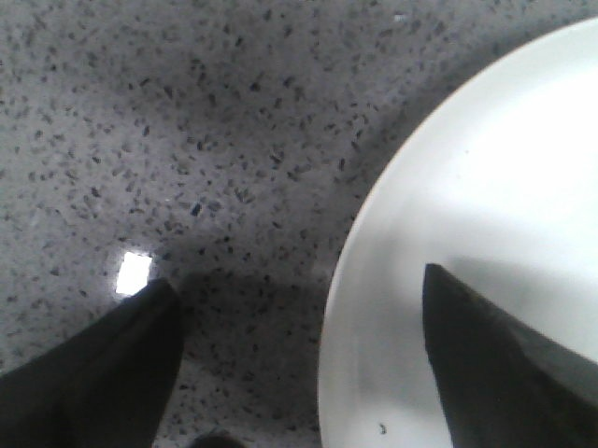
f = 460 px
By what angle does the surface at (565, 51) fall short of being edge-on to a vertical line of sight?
48 deg.

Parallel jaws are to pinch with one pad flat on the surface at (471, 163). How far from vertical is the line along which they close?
22 deg.

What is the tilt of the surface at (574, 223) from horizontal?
1 deg.

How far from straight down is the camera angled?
5 deg.

